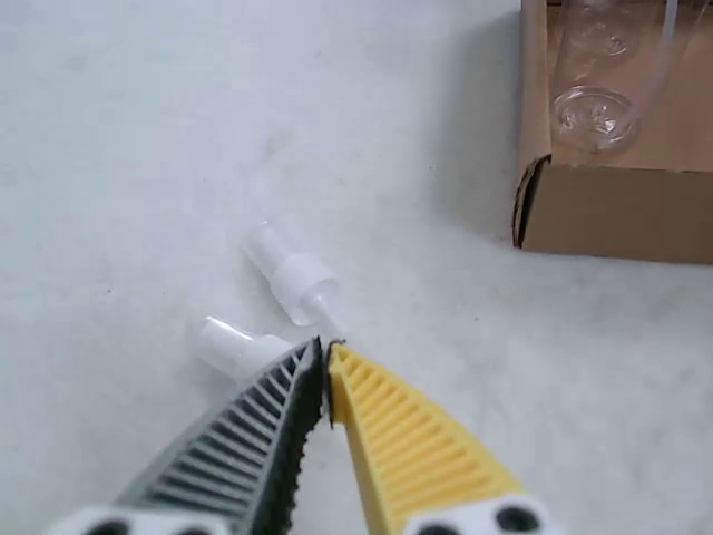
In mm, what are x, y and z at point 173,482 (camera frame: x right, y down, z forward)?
(-31, 36, 85)

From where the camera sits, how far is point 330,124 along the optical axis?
0.249 metres

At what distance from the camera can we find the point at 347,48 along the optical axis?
277mm

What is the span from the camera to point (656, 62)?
0.778ft

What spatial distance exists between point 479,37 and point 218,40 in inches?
5.94

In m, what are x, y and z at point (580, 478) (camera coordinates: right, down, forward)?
(0.068, 0.065, 0.154)

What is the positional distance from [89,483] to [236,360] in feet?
0.212

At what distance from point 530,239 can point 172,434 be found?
14.9 cm

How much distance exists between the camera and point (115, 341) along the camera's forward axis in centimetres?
20.4

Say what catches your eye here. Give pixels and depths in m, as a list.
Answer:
- table (135,133): 0.267 m

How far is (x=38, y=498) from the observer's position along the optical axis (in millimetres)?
175

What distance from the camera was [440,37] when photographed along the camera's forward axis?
0.885 ft

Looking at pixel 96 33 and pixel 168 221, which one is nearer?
pixel 168 221

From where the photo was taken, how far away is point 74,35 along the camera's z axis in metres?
0.327

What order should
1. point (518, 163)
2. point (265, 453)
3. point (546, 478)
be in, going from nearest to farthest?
point (265, 453)
point (546, 478)
point (518, 163)

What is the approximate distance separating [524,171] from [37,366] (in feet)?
0.658

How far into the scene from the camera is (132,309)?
210mm

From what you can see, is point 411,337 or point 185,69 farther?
point 185,69
